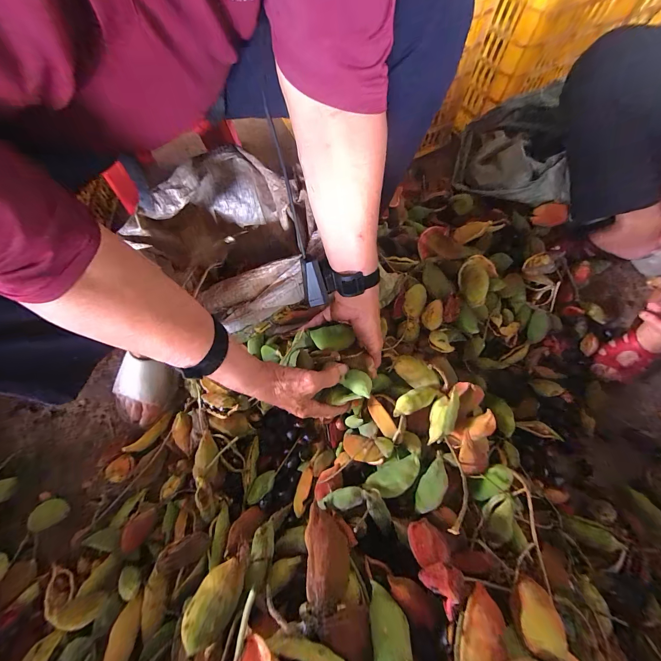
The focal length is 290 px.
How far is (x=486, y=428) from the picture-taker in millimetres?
428

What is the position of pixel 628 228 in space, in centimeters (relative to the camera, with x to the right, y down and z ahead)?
(63.6, -21.7, 61.4)

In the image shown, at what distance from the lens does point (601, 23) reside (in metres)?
0.643

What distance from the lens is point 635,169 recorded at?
0.587m

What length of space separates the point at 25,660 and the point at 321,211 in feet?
2.353

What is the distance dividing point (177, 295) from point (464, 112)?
902 mm

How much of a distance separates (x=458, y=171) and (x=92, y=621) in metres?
1.110

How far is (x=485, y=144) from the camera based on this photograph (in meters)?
0.711

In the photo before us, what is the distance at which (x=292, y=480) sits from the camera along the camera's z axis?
50.2 cm

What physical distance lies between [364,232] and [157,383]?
19.18 inches

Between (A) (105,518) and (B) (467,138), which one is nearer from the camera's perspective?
(A) (105,518)

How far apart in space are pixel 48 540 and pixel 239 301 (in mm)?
533

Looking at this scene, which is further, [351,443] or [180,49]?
[351,443]

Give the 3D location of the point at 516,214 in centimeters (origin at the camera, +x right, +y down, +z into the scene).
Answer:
(41.1, -25.5, 63.6)

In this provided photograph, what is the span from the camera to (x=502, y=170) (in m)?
0.657

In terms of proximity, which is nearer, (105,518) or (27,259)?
(27,259)

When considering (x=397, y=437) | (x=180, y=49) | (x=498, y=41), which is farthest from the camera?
(x=498, y=41)

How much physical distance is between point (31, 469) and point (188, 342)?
1.744ft

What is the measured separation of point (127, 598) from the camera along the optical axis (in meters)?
0.402

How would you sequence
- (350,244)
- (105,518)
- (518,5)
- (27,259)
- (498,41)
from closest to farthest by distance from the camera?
(27,259)
(350,244)
(105,518)
(518,5)
(498,41)

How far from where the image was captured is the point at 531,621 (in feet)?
0.886

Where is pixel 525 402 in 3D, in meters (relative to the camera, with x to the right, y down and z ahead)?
(0.389, 0.144, 0.574)

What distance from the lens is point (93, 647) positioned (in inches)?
15.27
